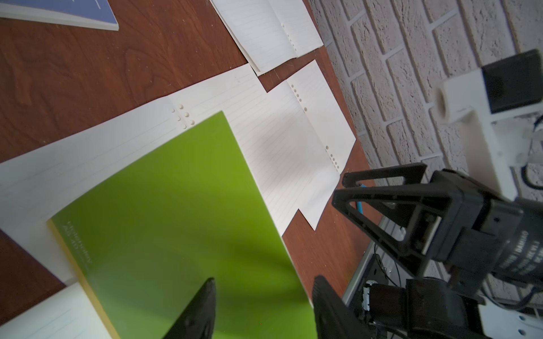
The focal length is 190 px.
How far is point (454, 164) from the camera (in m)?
0.46
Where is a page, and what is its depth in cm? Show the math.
Position in the image: (308, 82)
Edge pixels: (300, 69), (348, 156)
Apparent size = √((348 - 300)² + (156 - 69)²) = 99 px
Physical size ≈ 20.7 cm
Distance = focal length × physical size / apparent size = 190 × 20.7 / 99 = 39.7 cm
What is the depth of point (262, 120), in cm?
28.3
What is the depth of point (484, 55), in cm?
37.0
